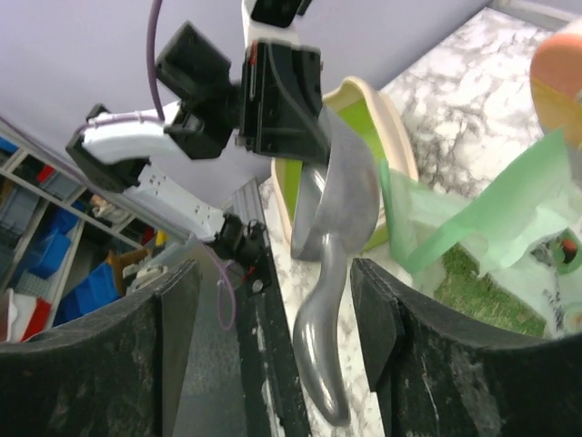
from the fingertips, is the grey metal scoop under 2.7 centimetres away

nope

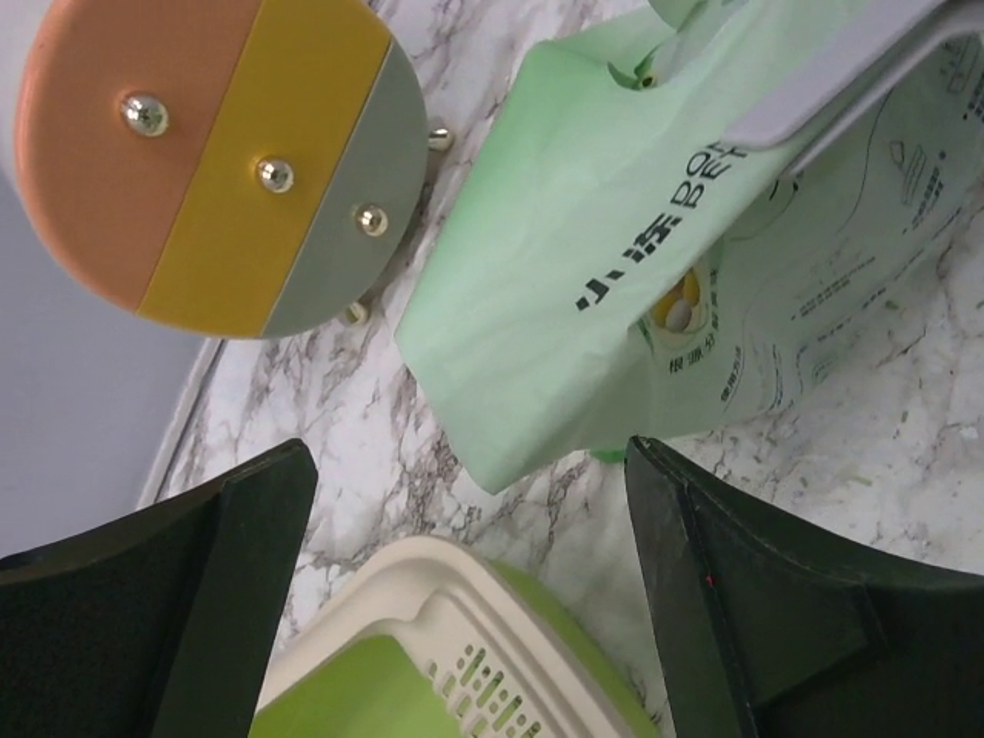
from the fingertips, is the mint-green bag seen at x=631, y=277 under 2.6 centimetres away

nope

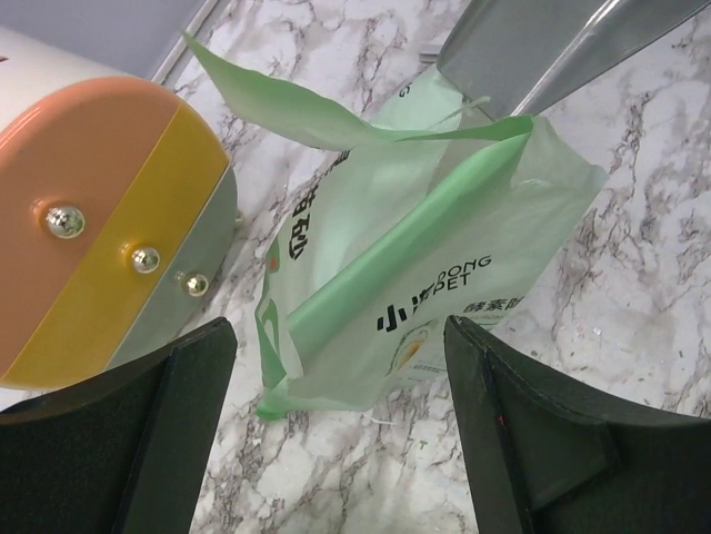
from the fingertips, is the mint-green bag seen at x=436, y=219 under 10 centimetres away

yep

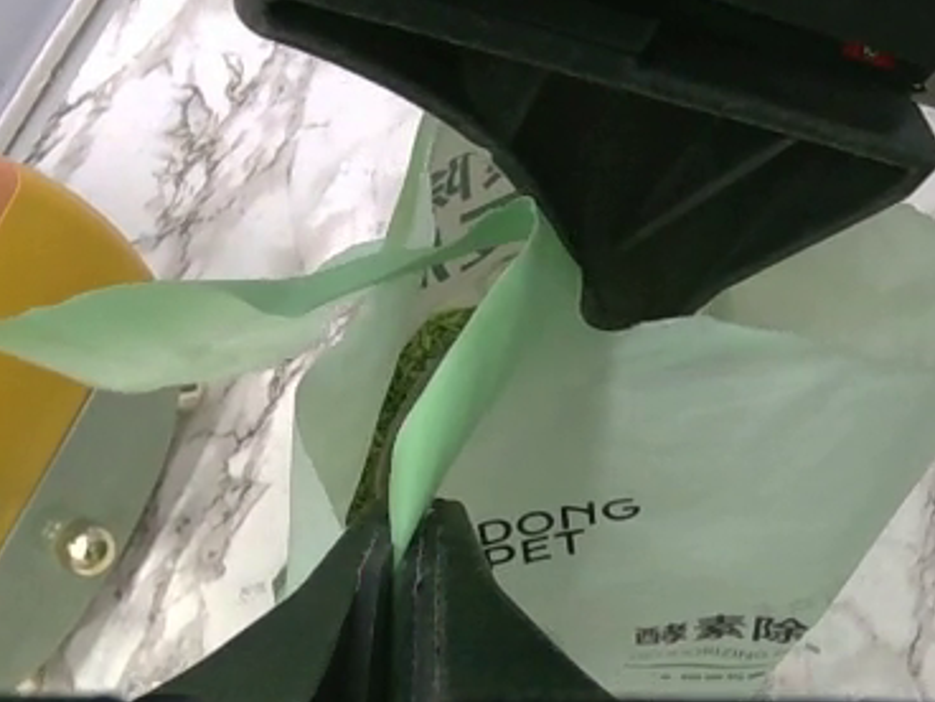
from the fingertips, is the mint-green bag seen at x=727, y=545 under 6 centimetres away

nope

